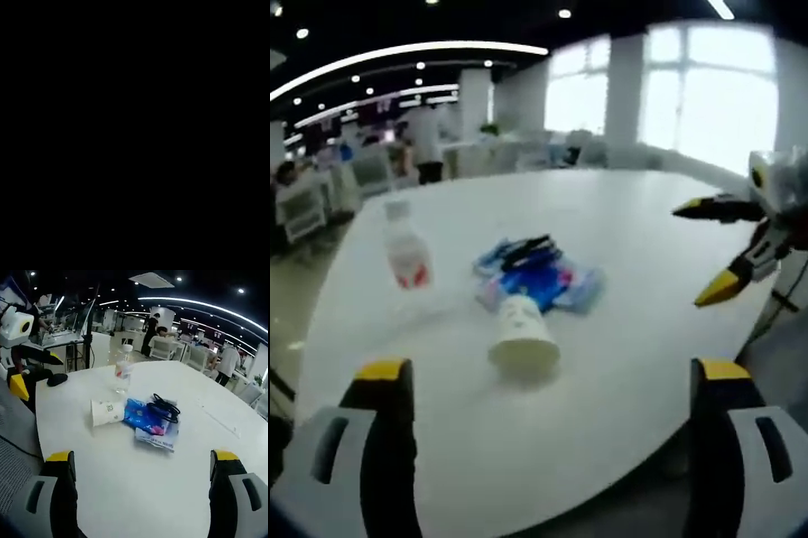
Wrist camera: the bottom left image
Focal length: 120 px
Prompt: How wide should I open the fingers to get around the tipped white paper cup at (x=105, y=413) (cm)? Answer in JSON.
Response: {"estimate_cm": 5.4}

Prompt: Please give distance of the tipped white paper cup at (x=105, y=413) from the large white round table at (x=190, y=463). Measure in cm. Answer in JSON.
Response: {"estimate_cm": 24.8}

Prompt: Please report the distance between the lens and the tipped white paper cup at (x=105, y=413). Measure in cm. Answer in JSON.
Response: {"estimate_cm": 27.2}

